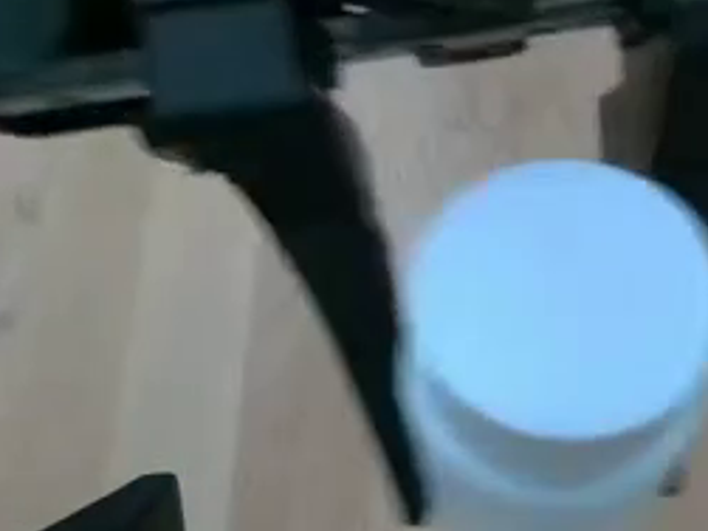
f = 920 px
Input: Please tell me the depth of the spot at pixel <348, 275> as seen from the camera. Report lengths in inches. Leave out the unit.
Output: 5.7
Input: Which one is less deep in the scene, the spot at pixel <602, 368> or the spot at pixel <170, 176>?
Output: spot at pixel <602, 368>
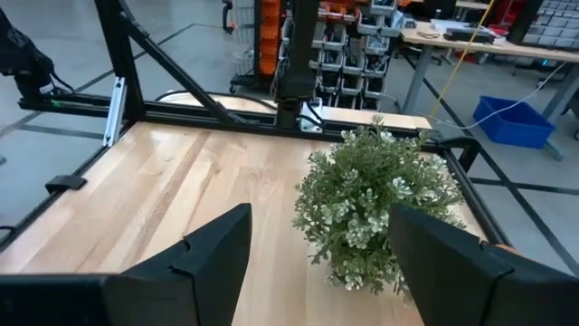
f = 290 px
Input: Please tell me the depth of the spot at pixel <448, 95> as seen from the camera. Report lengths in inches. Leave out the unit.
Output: 123.1
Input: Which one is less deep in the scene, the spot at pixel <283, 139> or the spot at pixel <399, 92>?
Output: spot at pixel <283, 139>
